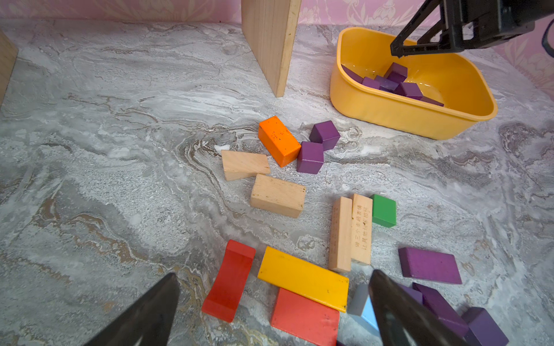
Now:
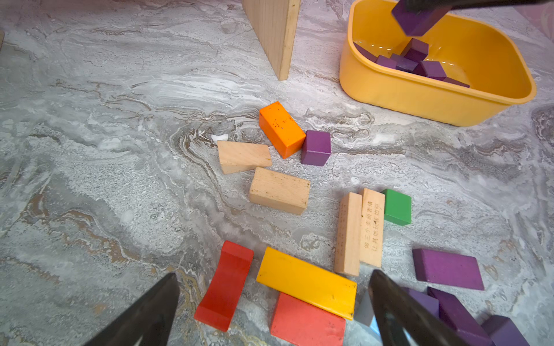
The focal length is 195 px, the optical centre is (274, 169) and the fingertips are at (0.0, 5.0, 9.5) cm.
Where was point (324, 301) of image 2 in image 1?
[320, 295]
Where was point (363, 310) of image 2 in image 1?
[355, 304]
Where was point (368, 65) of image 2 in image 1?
[354, 85]
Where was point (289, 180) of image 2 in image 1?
[286, 186]
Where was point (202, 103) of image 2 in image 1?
[206, 116]
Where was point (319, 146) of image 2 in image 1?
[313, 156]
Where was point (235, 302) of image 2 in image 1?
[238, 297]
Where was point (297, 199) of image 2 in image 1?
[295, 202]
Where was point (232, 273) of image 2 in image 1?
[236, 270]
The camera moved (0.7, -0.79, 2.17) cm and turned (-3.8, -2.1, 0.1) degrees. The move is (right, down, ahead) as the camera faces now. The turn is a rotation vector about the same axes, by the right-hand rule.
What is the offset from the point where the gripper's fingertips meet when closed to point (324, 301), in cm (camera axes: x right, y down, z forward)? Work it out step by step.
Match in image 1: (320, 295)
Lens distortion: small
Corrected for the turn = (320, 295) rotated by (3.8, 2.1, -0.1) degrees = (326, 278)
Parallax in y = 278 - 301 = -23 px
Pixels from centre = 278 - 169 = 109 px
Depth = (focal length × move down - pixels from centre × move ahead) / parallax = (195 × (-0.79) - 109 × 2.17) / (-23) = (-154.05 - 236.53) / (-23) = -390.58 / (-23) = 17.0 cm
Right of the camera ≈ 4.3 cm
Down from the camera ≈ 10.8 cm
From the fingertips = (right, down, depth) - fingertips = (4.3, 10.8, 17.0) - (0.0, 5.0, 9.5) = (4.3, 5.8, 7.5) cm
Would closing now pinch that exact spot? no
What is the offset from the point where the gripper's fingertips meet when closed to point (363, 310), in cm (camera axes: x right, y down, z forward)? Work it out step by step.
Match in image 1: (355, 304)
Lens distortion: small
Corrected for the turn = (355, 304) rotated by (3.8, 2.1, -0.1) degrees = (360, 287)
Parallax in y = 287 - 310 = -23 px
Pixels from centre = 287 - 169 = 118 px
Depth = (focal length × move down - pixels from centre × move ahead) / parallax = (195 × (-0.79) - 118 × 2.17) / (-23) = (-154.05 - 256.06) / (-23) = -410.11 / (-23) = 17.8 cm
Right of the camera ≈ 8.2 cm
Down from the camera ≈ 12.1 cm
From the fingertips = (right, down, depth) - fingertips = (8.2, 12.1, 17.8) - (0.0, 5.0, 9.5) = (8.2, 7.1, 8.3) cm
Would closing now pinch that exact spot? no
